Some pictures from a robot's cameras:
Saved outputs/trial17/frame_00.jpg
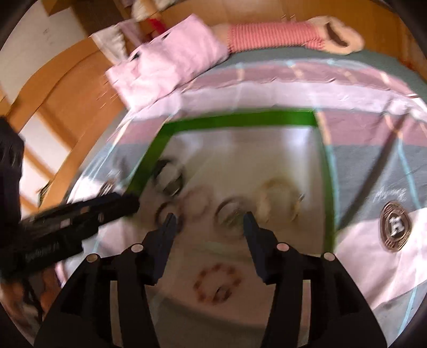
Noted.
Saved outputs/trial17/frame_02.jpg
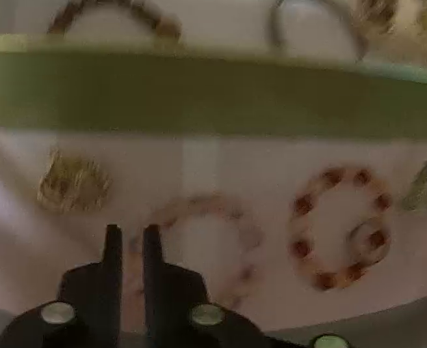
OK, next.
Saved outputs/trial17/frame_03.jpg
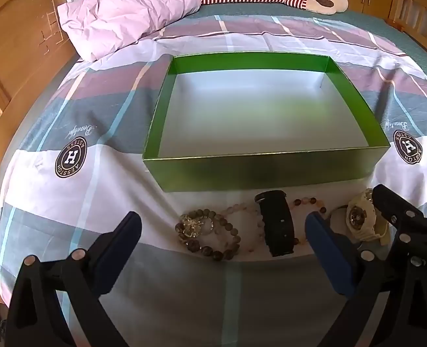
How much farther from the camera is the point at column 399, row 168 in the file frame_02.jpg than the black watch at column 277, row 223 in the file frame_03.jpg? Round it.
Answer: 3 cm
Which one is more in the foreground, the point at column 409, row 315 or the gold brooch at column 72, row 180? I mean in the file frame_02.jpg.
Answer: the gold brooch at column 72, row 180
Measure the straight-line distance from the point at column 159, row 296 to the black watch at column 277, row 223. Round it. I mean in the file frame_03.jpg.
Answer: 14 cm
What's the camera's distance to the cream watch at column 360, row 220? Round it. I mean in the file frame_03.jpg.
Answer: 18 cm
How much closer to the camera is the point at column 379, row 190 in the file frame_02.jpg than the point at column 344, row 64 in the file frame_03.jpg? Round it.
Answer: 18 cm
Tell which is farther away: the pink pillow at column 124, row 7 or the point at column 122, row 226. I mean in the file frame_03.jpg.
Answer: the pink pillow at column 124, row 7
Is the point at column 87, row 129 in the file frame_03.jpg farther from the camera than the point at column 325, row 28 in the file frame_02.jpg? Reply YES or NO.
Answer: YES
